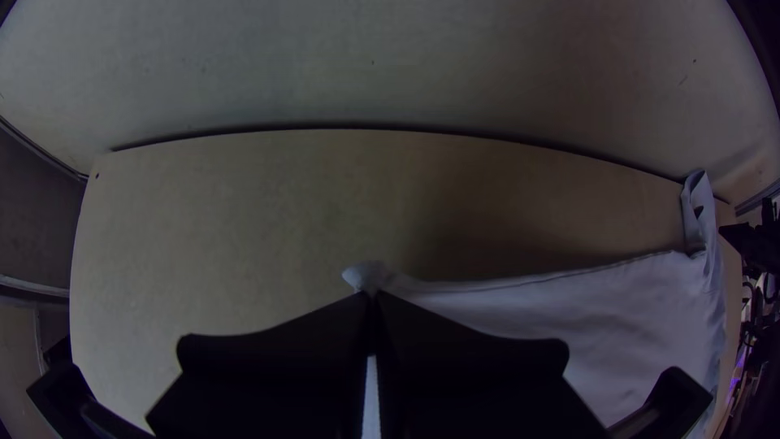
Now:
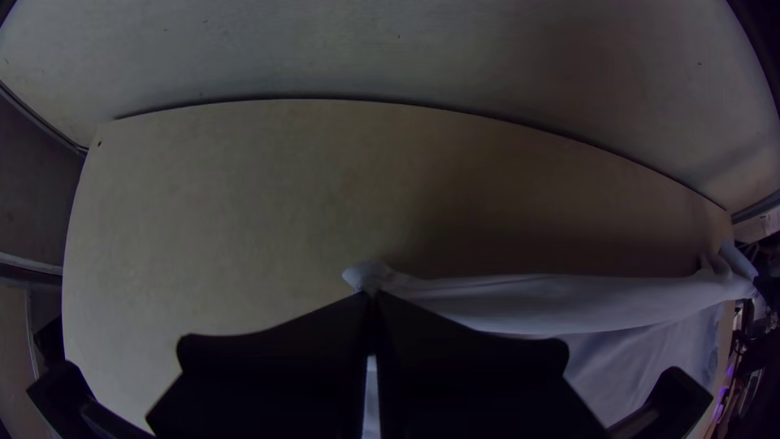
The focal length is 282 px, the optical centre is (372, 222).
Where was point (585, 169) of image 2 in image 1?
[576, 181]
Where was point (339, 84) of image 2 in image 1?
[319, 113]
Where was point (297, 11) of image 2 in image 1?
[269, 46]
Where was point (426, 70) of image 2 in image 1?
[404, 93]
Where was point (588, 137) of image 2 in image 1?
[580, 146]
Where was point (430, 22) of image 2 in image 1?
[401, 45]
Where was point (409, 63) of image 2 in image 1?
[385, 87]
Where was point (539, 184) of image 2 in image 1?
[526, 203]
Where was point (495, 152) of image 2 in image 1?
[479, 173]
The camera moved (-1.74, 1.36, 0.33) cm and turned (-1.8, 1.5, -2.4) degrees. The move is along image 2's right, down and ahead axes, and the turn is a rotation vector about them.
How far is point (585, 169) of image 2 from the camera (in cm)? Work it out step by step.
Same point in image 1: (576, 181)
Lens distortion: too large to triangulate
Depth by eye: about 20.1 cm
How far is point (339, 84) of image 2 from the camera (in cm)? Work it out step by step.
Same point in image 1: (319, 113)
Lens distortion: too large to triangulate
Depth by eye: about 20.5 cm
